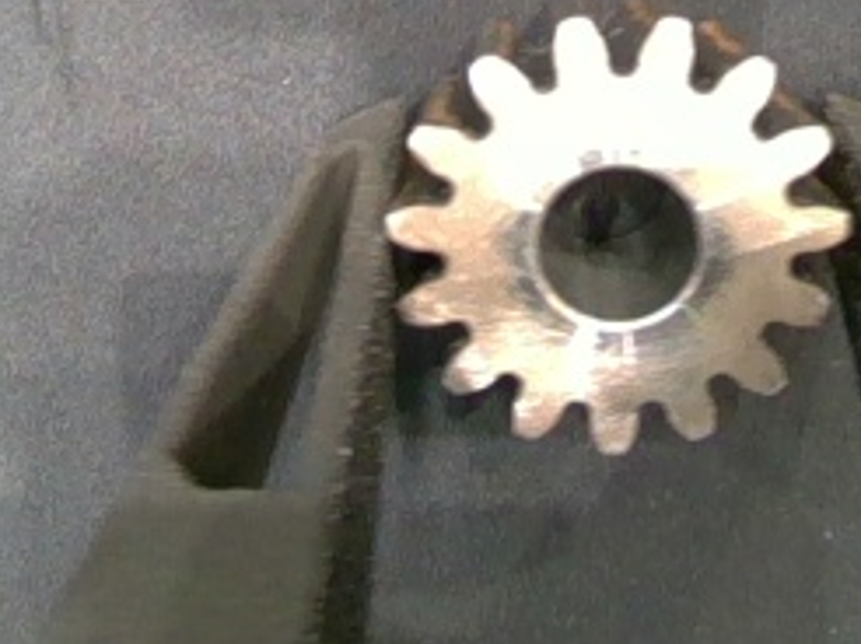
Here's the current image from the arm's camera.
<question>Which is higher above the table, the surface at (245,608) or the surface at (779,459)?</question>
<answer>the surface at (245,608)</answer>
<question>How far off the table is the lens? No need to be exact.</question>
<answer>around 120 mm</answer>
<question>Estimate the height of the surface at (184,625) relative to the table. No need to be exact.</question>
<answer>around 63 mm</answer>
